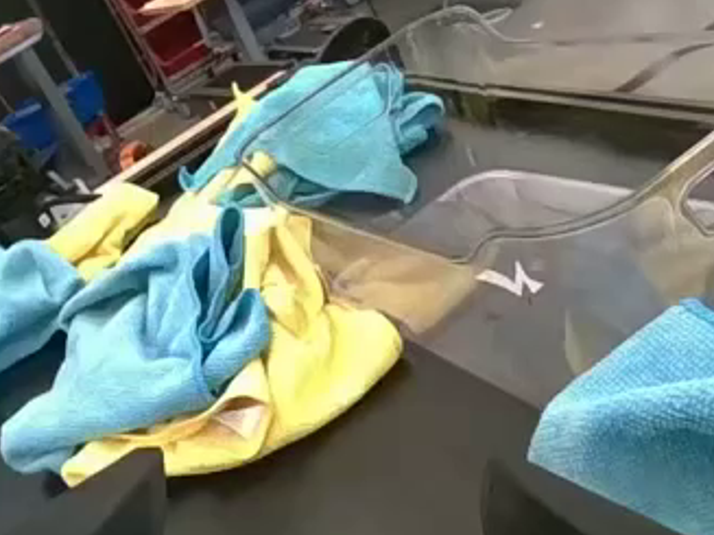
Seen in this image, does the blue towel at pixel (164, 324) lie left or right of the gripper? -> Left
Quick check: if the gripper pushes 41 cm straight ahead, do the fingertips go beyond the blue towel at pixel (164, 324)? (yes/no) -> Yes
